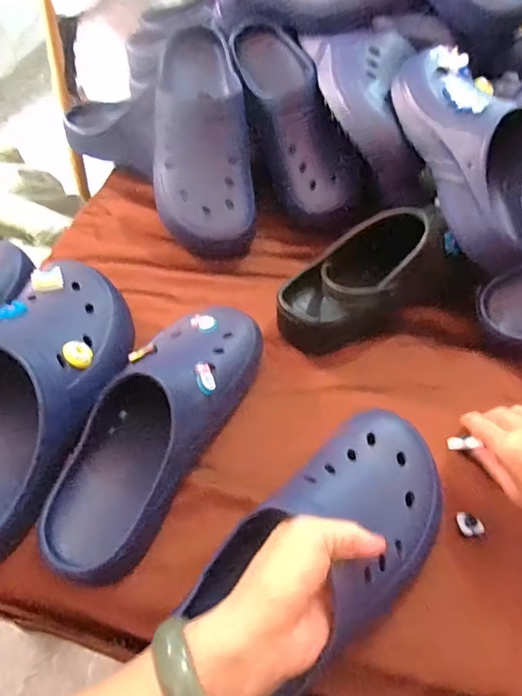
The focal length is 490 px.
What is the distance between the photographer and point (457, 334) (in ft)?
1.734

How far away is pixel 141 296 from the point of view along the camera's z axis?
0.556m

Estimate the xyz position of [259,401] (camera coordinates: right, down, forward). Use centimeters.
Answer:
(-0.1, 5.1, 47.0)

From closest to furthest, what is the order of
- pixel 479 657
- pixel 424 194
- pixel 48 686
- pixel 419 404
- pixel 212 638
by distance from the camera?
pixel 212 638 < pixel 479 657 < pixel 419 404 < pixel 424 194 < pixel 48 686

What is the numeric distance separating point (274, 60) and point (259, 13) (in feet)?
0.203

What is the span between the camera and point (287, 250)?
1.915 ft

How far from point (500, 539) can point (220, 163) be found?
0.462 m

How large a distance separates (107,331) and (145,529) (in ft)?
0.626

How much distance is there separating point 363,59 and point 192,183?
24.0 cm

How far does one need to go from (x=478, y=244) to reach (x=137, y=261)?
1.229ft

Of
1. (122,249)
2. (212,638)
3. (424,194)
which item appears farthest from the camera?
(122,249)

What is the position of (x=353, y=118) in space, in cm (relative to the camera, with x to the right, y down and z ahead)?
(9.9, -24.6, 52.7)

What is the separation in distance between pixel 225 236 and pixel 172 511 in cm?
31.5

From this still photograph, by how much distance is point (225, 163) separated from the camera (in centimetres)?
55.5

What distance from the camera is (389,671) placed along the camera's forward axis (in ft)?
1.111

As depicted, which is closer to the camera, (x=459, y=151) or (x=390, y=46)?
(x=459, y=151)

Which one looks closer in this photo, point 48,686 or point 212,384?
point 212,384

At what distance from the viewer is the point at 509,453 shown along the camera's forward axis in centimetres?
35.8

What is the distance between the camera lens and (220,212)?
0.563 meters

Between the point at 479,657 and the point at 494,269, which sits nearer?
the point at 479,657

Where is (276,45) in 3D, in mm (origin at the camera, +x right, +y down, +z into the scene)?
(20, -392, 638)

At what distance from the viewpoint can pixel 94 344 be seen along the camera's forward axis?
45.5 centimetres

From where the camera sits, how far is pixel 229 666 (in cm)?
25.4
